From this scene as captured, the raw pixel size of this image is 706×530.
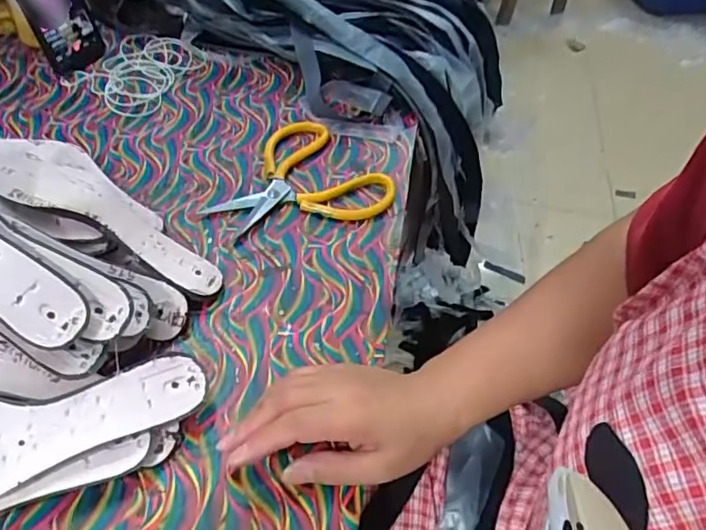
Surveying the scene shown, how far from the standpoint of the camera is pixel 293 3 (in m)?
0.668

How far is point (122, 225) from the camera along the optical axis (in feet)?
1.488

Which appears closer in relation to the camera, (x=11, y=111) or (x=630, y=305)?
(x=630, y=305)

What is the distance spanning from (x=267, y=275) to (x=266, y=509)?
0.657 ft

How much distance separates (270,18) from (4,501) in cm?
57.7

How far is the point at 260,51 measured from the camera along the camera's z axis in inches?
27.61

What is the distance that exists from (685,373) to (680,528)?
55 millimetres

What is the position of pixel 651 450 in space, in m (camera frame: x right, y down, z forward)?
(0.114, 0.072, 0.233)

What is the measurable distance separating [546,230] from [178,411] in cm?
133.0

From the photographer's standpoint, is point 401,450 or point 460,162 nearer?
point 401,450

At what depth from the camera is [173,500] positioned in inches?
14.65

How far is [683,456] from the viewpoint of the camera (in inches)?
8.69

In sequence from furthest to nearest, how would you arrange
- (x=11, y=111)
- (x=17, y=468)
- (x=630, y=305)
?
(x=11, y=111), (x=17, y=468), (x=630, y=305)

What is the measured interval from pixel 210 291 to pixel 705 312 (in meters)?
0.344

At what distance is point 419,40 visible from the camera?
676mm

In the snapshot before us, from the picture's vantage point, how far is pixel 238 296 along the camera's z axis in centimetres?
48.4

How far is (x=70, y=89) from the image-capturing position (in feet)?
2.124

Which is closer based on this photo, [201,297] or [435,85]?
[201,297]

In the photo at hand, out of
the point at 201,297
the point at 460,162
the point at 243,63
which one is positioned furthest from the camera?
the point at 460,162

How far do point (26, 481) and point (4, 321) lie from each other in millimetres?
103

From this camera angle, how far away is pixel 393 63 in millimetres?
647

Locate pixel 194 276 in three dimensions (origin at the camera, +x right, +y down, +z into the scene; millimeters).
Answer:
(-135, 9, 467)

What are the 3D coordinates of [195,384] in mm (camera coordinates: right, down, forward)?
(-116, 87, 402)
